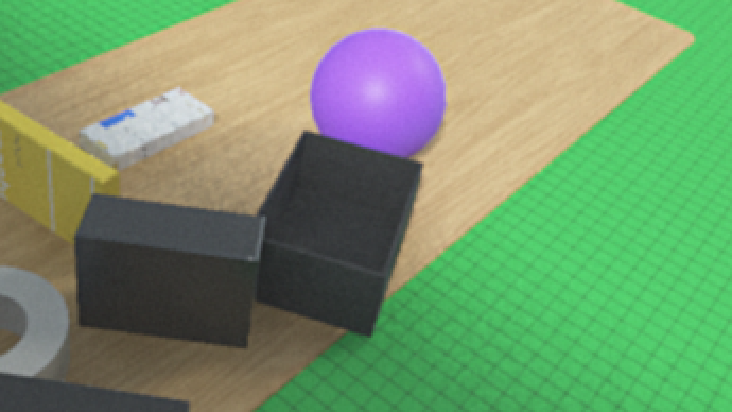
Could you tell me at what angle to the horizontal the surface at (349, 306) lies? About 90 degrees
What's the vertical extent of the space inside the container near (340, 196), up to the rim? About 3.2 centimeters
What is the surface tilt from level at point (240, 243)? About 0 degrees
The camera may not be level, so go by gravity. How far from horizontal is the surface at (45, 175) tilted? About 90 degrees
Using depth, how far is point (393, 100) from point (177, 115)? About 11.2 centimeters
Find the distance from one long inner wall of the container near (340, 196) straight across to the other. About 5.3 centimeters
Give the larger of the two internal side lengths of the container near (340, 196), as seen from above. About 7.4 centimeters
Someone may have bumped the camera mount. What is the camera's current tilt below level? About 40 degrees
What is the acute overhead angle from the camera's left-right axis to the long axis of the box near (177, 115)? About 50 degrees
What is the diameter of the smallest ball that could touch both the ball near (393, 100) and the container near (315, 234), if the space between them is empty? About 0.9 centimeters
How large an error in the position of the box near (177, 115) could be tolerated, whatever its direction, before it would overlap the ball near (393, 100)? About 5.0 centimeters
